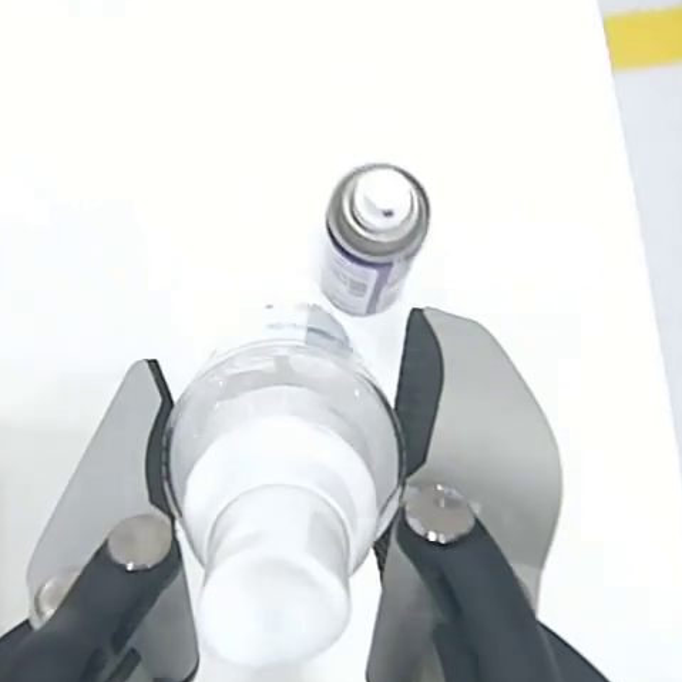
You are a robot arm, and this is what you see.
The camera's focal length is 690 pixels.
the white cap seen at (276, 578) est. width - 1.6 cm
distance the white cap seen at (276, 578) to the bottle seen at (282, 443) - 1.8 cm
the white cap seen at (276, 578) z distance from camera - 7.5 cm
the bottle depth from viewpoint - 8.9 cm
